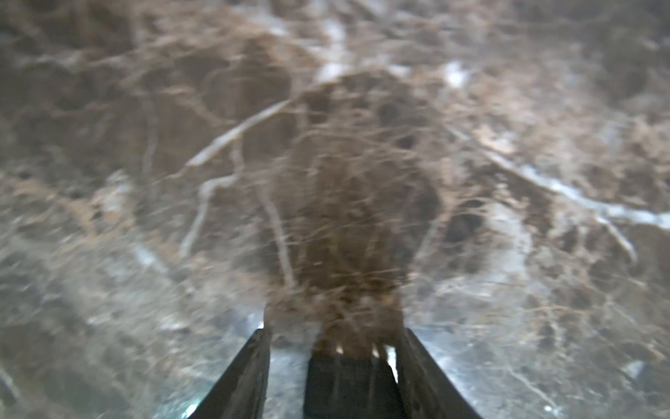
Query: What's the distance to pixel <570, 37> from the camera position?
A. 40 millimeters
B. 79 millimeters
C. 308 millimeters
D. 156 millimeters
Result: B
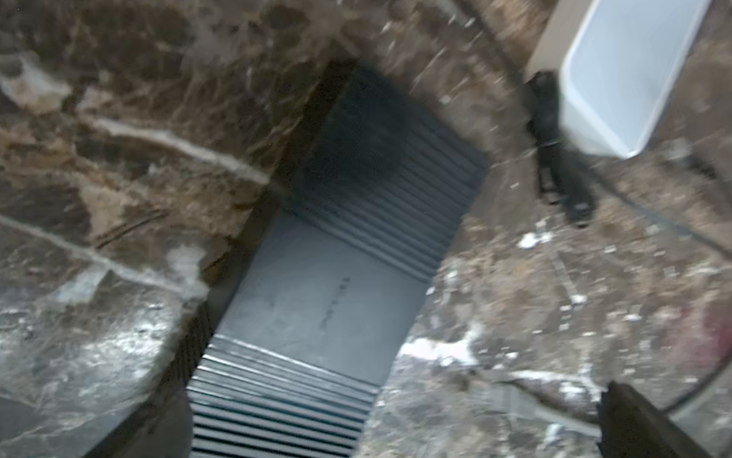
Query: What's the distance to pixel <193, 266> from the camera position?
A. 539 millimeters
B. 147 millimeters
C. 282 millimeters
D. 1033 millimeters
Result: B
